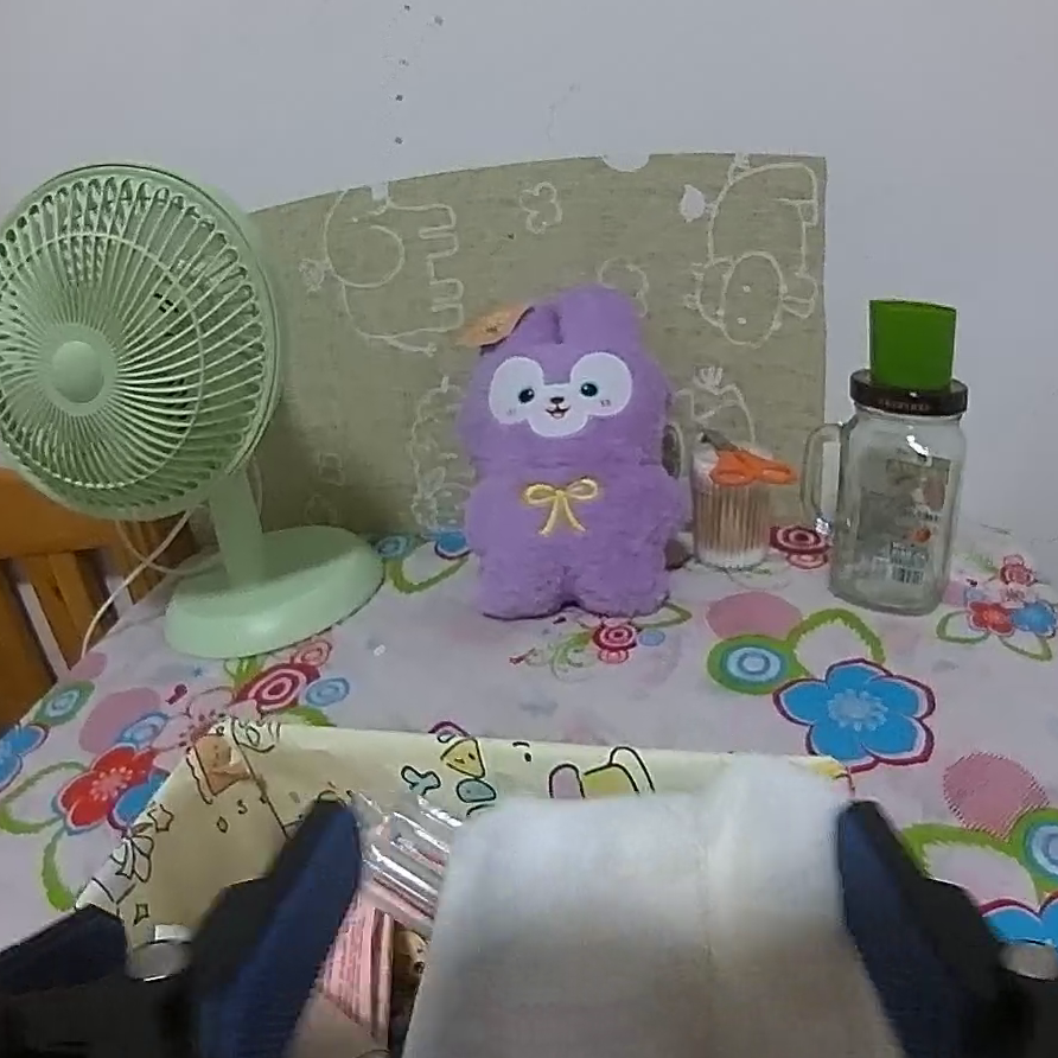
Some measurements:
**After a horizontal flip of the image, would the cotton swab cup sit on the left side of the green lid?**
No.

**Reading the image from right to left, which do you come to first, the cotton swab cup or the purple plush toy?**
The cotton swab cup.

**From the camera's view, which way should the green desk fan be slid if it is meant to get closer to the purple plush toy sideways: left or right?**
Right.

